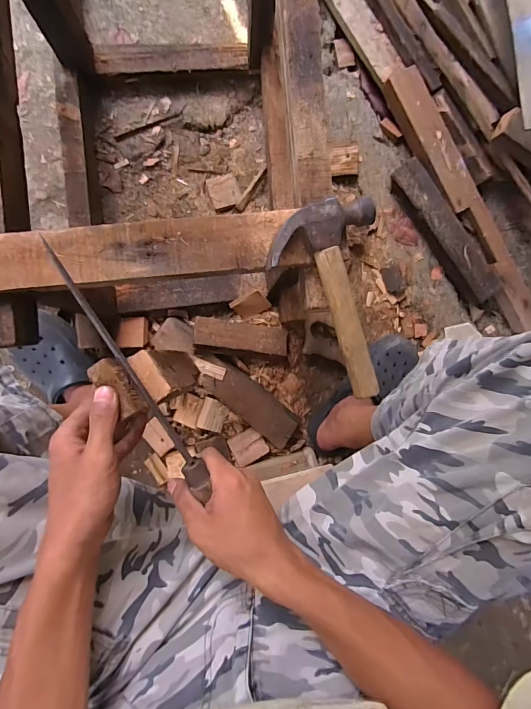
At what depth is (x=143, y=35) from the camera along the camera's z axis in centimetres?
75.6

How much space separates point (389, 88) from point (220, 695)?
37.03 inches

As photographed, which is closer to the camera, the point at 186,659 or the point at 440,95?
the point at 186,659

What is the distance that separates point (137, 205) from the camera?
0.77 m

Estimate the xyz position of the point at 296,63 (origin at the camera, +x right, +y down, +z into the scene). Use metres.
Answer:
(0.036, -0.332, 0.445)

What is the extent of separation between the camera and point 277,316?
77.4cm

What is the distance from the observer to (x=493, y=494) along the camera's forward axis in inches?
13.26

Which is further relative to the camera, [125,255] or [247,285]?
[247,285]

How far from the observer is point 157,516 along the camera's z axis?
0.46m

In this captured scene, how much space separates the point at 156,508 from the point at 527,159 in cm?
87.8

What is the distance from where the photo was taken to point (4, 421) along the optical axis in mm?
445

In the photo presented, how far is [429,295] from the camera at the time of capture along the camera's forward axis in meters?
0.80

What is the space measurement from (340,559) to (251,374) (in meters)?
0.42

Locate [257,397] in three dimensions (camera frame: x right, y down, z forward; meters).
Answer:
(-0.014, 0.082, 0.739)

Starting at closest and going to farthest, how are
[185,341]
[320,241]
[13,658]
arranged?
[13,658] → [320,241] → [185,341]

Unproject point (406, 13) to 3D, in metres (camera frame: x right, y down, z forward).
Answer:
(0.269, -0.651, 0.744)

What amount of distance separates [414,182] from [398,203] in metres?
0.05

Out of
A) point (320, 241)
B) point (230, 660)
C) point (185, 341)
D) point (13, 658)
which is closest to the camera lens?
point (13, 658)

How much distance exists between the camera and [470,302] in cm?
80.0

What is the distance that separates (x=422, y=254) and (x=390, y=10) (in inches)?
18.21

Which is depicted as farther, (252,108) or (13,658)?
(252,108)

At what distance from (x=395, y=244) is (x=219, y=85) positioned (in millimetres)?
473

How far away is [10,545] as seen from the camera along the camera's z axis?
0.34 m
